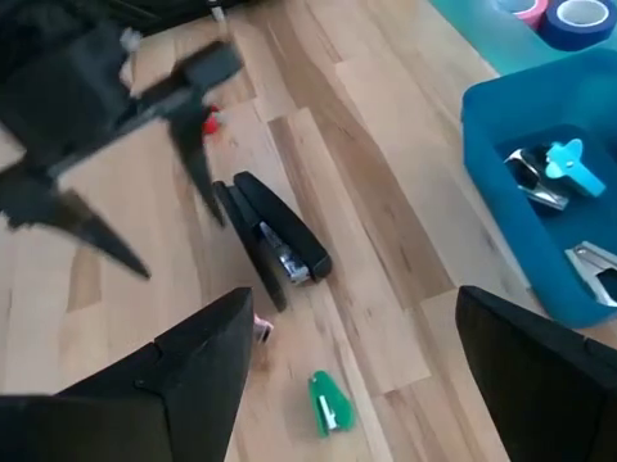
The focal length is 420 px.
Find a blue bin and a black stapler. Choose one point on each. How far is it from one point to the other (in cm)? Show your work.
Blue bin: at (588, 98), depth ≈ 34.1 cm
Black stapler: at (268, 223), depth ≈ 33.2 cm
Offset across the image ≈ 28.2 cm
Depth offset = 34.1 − 33.2 = 0.9 cm
Total distance = √(offset across the image² + depth offset²) = √(28.2² + 0.9²) = 28.2 cm
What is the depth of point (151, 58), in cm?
50.9
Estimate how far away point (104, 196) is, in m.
0.407
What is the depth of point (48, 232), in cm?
39.5
